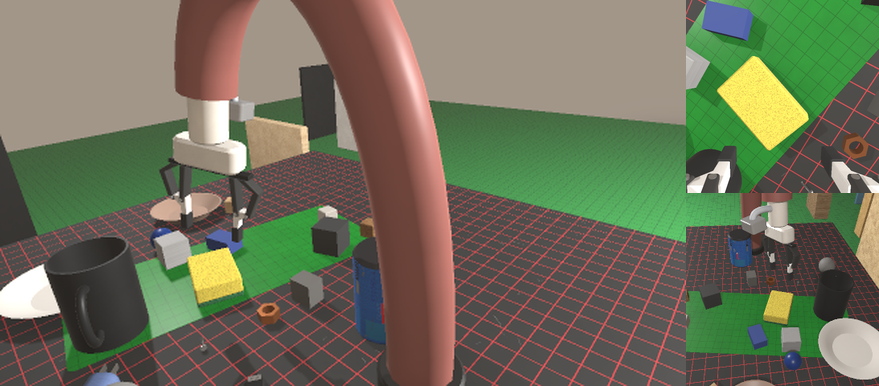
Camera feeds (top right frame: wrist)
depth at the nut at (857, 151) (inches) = 9
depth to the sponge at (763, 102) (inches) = 8
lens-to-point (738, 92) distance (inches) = 9
